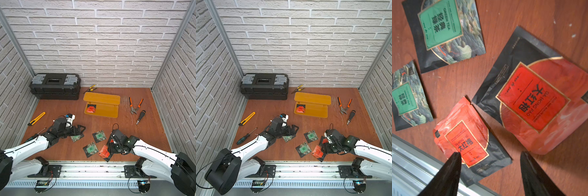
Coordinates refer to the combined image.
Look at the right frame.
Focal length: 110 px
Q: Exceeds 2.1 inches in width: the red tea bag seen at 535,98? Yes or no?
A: yes
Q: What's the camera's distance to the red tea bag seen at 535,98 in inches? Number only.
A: 3.9
